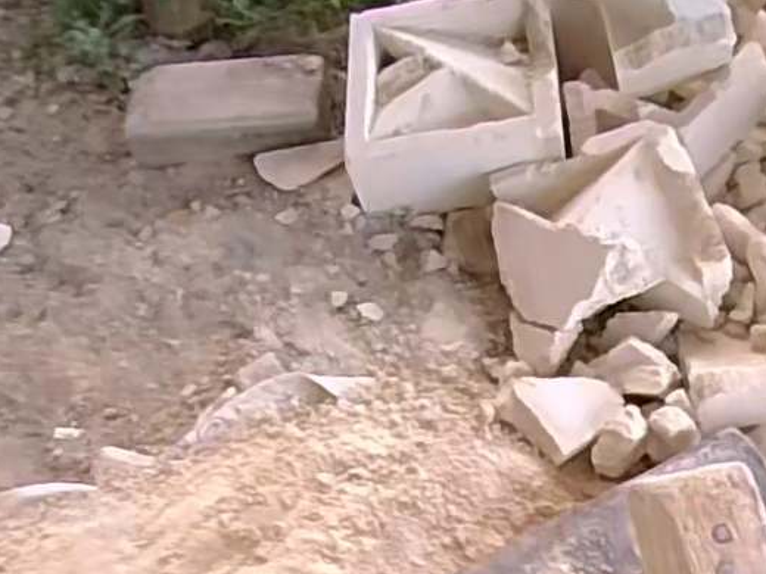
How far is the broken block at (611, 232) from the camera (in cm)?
77.7
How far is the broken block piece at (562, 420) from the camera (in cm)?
72.3
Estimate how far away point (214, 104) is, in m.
0.94
